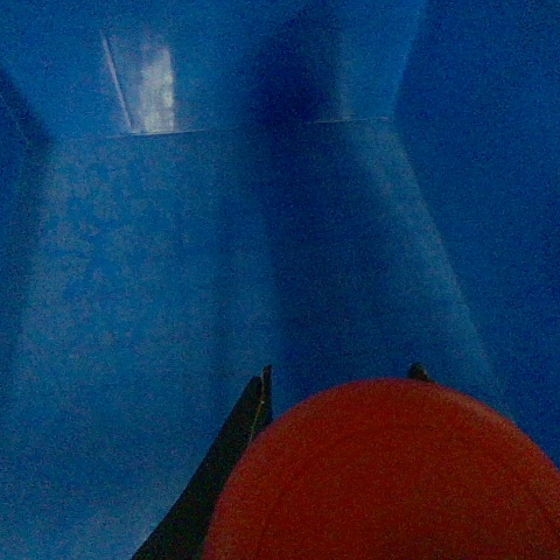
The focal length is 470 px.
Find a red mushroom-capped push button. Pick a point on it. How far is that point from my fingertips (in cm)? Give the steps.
Where the fingertips would meet: pixel (335, 395), depth ~ 10.0 cm
Red mushroom-capped push button: pixel (400, 473), depth ~ 6.5 cm
Forward = object depth - fingertip depth = 6.5 - 10.0 = -3.5 cm
Right of the fingertips ~ 0.6 cm
Down from the fingertips ~ 0.3 cm
Total distance = sqrt(forward**2 + right**2 + down**2) = sqrt((-3.5)**2 + 0.6**2 + 0.3**2) = 3.6 cm
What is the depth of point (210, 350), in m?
0.30
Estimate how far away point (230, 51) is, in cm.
35.0
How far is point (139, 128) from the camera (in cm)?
39.4
